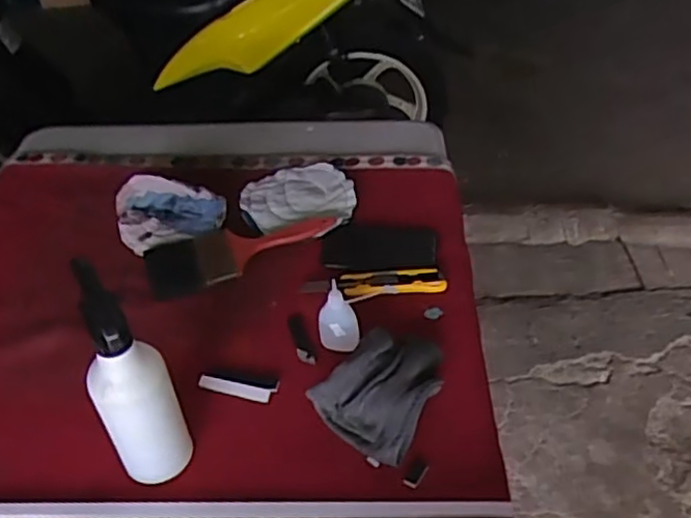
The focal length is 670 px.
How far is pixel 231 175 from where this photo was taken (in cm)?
102.3

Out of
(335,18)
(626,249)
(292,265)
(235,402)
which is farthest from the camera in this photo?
(626,249)

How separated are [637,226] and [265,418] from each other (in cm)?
157.5

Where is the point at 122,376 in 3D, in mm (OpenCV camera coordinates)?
(-190, 100, 567)

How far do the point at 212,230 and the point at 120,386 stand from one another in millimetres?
381

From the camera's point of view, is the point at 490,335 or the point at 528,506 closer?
the point at 528,506

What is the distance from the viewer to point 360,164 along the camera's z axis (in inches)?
40.70

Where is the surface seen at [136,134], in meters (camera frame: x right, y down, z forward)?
(-0.353, -0.211, 1.123)

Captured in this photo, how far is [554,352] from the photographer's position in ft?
5.497

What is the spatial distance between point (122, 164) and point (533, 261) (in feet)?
4.167

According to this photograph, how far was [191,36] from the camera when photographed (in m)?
1.779

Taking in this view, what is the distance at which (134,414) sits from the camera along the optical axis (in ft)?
1.913

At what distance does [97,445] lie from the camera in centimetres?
66.5

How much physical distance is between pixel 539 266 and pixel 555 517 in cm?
76.8

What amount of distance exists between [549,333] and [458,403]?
1.104 meters

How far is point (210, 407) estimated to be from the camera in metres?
0.726

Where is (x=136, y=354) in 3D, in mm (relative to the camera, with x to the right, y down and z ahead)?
(-183, 84, 581)

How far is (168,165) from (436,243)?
17.46 inches

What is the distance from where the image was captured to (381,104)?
1998 mm

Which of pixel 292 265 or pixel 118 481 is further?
pixel 292 265

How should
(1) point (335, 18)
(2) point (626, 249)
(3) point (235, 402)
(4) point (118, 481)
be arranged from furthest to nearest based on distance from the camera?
(2) point (626, 249), (1) point (335, 18), (3) point (235, 402), (4) point (118, 481)

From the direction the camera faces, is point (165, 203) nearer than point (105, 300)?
No

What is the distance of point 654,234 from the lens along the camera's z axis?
194.3cm
